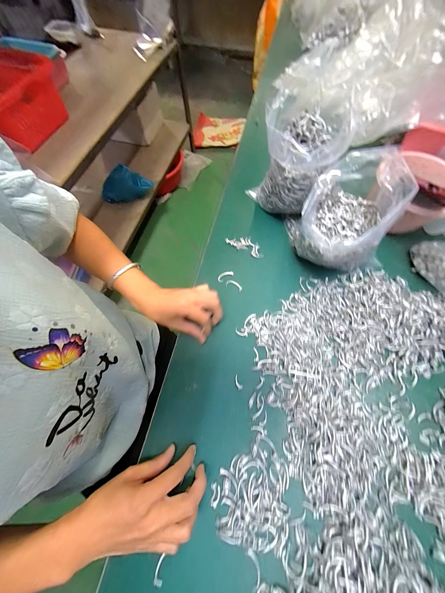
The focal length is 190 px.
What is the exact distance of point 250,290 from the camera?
0.35m

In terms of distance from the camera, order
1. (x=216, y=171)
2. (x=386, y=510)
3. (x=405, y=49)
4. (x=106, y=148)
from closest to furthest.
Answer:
(x=386, y=510) < (x=405, y=49) < (x=106, y=148) < (x=216, y=171)

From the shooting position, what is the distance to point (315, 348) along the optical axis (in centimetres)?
30.9

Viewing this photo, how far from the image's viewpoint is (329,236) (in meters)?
0.30

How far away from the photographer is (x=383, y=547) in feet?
0.74

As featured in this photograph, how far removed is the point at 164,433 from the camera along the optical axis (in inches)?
10.56

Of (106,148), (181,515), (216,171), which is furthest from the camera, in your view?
(216,171)

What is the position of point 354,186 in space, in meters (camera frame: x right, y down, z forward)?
(0.217, -0.180, 0.320)

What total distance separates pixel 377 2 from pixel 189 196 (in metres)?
1.08

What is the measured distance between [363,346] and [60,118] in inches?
49.25

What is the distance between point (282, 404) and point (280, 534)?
136mm

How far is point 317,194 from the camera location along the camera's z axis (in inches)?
10.47

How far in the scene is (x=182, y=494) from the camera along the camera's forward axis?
0.21 meters

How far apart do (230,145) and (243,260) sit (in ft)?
5.13

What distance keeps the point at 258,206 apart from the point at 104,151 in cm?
137.6

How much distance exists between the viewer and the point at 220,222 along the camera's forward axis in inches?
16.18

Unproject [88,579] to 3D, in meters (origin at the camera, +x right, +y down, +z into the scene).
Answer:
(-0.473, 0.997, 0.685)

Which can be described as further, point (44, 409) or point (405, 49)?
point (405, 49)

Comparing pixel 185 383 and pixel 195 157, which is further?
pixel 195 157

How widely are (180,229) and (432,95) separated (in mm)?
1177

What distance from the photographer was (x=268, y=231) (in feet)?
1.31

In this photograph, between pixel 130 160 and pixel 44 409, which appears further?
pixel 130 160

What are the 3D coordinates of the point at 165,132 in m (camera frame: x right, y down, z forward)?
(-0.376, -1.085, 1.287)
